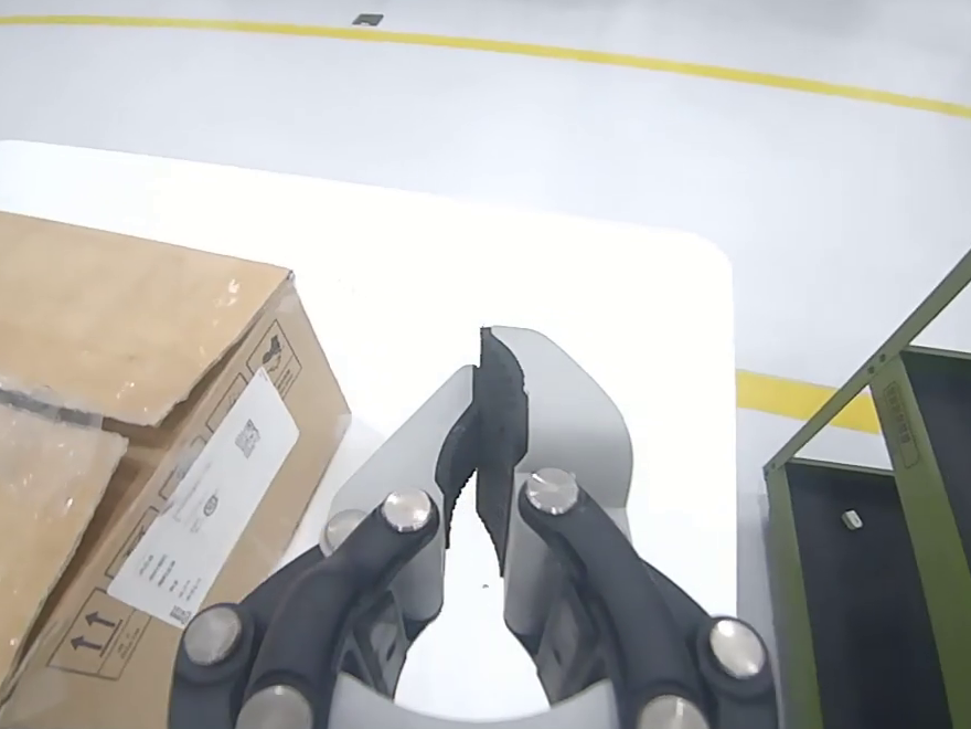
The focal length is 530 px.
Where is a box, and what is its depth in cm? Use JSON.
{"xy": [62, 440], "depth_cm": 24.2}
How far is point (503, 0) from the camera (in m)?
2.293
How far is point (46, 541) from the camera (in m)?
0.214
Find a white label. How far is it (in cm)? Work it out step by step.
Pixel: (170, 570)
Edge pixels: (143, 611), (285, 405)
Span in pixels = sqrt((285 - 143)^2 + (611 - 405)^2) = 250 px
True span ≈ 12.8 cm
Depth = focal length * true span / span in pixels = 530 * 12.8 / 250 = 27.1 cm
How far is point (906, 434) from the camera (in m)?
0.589
